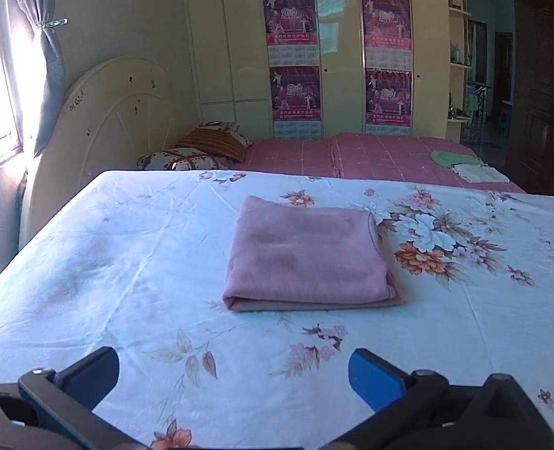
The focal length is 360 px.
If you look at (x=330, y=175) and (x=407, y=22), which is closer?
(x=330, y=175)

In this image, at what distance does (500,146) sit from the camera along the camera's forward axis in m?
3.953

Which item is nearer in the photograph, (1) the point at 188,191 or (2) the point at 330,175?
(1) the point at 188,191

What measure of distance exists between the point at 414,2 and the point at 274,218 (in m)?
2.639

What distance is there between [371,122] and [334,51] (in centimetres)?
63.9

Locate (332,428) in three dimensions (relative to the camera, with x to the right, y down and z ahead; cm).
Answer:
(6.0, 19.9, 30.7)

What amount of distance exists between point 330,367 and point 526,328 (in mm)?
308

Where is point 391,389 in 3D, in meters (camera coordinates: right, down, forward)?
(0.038, 0.051, 0.099)

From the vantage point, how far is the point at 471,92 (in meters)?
3.992

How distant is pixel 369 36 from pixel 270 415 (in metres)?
2.770

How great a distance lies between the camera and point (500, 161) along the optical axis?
11.890 ft

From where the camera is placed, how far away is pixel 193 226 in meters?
0.673

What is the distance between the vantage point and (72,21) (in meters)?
1.089

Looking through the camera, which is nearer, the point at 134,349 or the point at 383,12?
the point at 134,349

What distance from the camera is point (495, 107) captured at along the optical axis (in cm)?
447.6

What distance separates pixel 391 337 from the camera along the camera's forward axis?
1.366 ft

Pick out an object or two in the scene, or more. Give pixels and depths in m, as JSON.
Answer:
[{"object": "pink garment", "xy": [307, 256], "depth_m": 0.517}, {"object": "white floral bed sheet", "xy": [150, 278], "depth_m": 0.527}]

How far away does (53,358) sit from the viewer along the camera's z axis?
0.355 m
